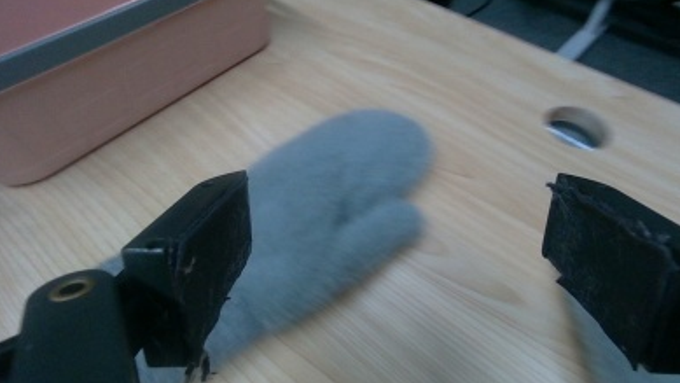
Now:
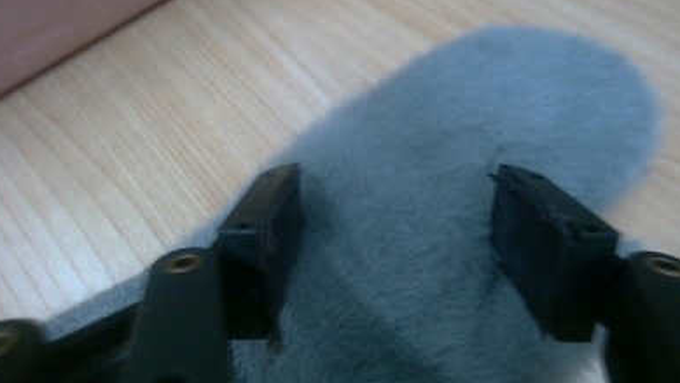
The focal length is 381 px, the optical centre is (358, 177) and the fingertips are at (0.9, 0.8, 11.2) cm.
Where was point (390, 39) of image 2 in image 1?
[307, 117]
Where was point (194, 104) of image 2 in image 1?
[196, 155]
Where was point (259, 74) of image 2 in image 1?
[233, 139]
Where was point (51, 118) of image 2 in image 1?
[114, 166]
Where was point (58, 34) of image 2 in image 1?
[120, 121]
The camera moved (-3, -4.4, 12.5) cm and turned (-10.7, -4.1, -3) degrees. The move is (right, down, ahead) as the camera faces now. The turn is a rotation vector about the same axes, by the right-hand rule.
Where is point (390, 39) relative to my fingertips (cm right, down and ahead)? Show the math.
In image 1: (307, 117)
Lens distortion: small
With the camera's turn undone = (307, 117) rotated by (10.7, 4.1, 3) degrees = (338, 40)
Disparity in x = 338 - 390 = -52 px
Pixels from centre = 338 - 358 = -20 px
Depth = (focal length * move right - pixels from centre * move ahead) / disparity = (381 * (-3) - (-20) * 12.5) / (-52) = (-1143 - (-250)) / (-52) = -893 / (-52) = 17.2 cm
Right of the camera = (x - centre x) * depth / focal length = (390 - 358) * 17.2 / 381 = 1.4 cm
Down from the camera = (y - centre y) * depth / focal length = (39 - 177) * 17.2 / 381 = -6.2 cm
From the fingertips = (right, down, depth) - fingertips = (1.4, -6.2, 17.2) - (0.9, 0.8, 11.2) = (0.5, -7.0, 6.0) cm
Would the fingertips close on that exact spot? no
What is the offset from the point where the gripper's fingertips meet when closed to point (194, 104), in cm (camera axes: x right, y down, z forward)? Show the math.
In image 1: (196, 155)
Lens distortion: small
With the camera's turn undone = (196, 155) rotated by (10.7, 4.1, 3) degrees = (226, 76)
Disparity in x = 226 - 194 = 32 px
Pixels from centre = 226 - 358 = -132 px
Depth = (focal length * move right - pixels from centre * move ahead) / disparity = (381 * (-3) - (-132) * 12.5) / 32 = (-1143 - (-1650)) / 32 = 507 / 32 = 15.8 cm
Right of the camera = (x - centre x) * depth / focal length = (194 - 358) * 15.8 / 381 = -6.8 cm
Down from the camera = (y - centre y) * depth / focal length = (104 - 177) * 15.8 / 381 = -3.0 cm
From the fingertips = (right, down, depth) - fingertips = (-6.8, -3.0, 15.8) - (0.9, 0.8, 11.2) = (-7.7, -3.8, 4.6) cm
Would the fingertips close on that exact spot? no
